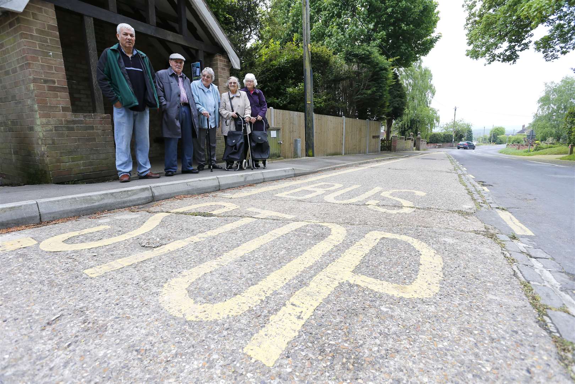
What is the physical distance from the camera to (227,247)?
7.78 ft

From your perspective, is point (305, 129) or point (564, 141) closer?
point (305, 129)

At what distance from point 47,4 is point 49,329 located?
522 cm

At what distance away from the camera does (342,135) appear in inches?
641

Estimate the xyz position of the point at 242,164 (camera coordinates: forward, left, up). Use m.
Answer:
(6.48, 1.02, 0.63)

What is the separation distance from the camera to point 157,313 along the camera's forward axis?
1.50 m

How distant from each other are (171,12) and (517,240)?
851 cm

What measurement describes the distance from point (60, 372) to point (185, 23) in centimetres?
722

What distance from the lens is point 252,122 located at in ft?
20.5

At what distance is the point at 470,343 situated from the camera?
1.32m

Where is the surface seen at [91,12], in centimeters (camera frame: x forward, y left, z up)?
(489, 334, 304)

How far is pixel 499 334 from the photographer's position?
4.53ft

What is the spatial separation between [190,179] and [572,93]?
242 feet

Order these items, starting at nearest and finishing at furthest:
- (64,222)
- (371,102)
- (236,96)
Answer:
(64,222)
(236,96)
(371,102)

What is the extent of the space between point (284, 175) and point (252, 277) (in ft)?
15.8

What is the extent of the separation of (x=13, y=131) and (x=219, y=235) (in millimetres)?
4492

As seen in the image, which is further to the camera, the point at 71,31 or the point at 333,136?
the point at 333,136

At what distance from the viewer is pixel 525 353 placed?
1250 mm

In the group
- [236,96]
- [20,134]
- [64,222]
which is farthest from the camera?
[236,96]

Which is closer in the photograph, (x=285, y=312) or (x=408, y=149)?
(x=285, y=312)

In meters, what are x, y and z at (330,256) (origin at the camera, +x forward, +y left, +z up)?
(2.24, -0.34, -0.50)

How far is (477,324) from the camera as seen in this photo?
1460mm

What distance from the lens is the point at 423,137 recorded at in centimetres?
4550
